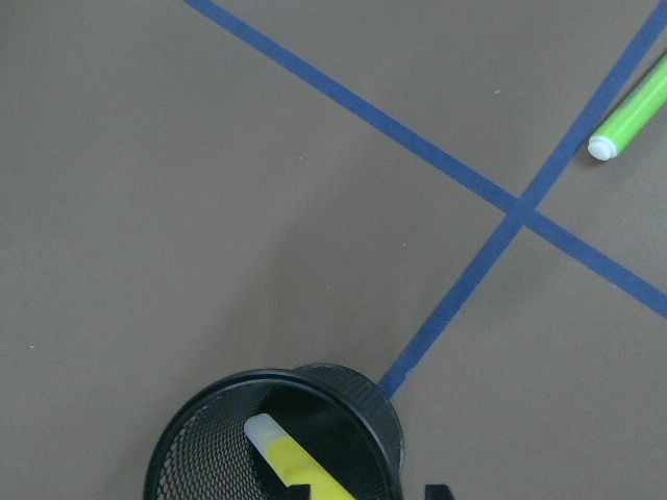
(1) checking depth order, the yellow pen at x=299, y=459 or pixel x=387, y=291 nearer the camera?
Solution: The yellow pen at x=299, y=459.
(2) Can you see whether pixel x=616, y=351 or pixel x=91, y=20 is farther from the camera?
Solution: Pixel x=91, y=20.
(3) Which would the camera see as farther away: pixel x=49, y=294 or pixel x=594, y=476?
Solution: Pixel x=49, y=294.
(4) Give me the range from the camera to pixel x=472, y=285. Round it.
Solution: 25 cm.
